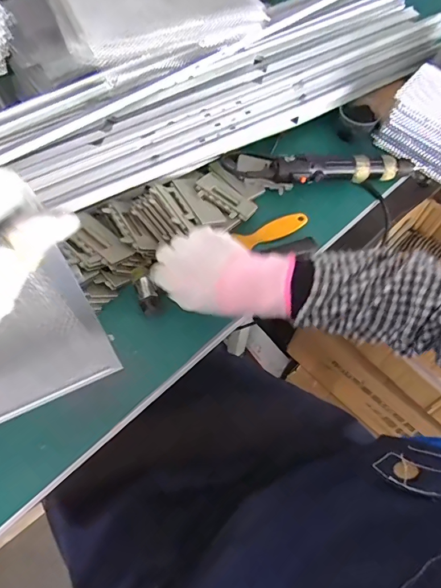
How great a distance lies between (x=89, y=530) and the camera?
50.2cm

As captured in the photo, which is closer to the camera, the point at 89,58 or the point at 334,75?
the point at 89,58

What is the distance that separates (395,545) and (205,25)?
60.9 centimetres

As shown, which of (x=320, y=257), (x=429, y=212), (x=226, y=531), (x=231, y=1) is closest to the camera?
(x=320, y=257)

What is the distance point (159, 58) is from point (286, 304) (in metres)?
0.381

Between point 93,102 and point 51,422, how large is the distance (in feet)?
1.350

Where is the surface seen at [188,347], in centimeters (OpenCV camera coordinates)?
(-4.0, 6.6, 52.2)

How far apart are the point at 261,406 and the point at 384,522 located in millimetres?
300

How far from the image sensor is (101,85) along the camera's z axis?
549mm

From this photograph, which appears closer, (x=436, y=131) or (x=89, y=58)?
(x=89, y=58)

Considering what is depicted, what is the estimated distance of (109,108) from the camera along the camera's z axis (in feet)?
1.912

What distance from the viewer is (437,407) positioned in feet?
2.221

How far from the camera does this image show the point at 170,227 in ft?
1.740

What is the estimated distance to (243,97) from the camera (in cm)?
61.9

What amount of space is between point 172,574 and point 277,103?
637 mm

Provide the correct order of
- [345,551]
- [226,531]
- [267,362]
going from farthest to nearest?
[267,362] → [226,531] → [345,551]

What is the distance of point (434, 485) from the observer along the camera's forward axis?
0.256 meters

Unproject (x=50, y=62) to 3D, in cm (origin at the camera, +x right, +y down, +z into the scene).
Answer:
(-23.6, -32.2, 60.2)

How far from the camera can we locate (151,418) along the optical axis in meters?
0.537

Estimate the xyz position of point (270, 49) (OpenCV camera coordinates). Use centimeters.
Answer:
(7.9, -38.1, 65.6)

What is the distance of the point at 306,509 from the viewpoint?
32.4cm

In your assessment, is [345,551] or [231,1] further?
[231,1]

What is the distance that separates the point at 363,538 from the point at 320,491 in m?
0.074
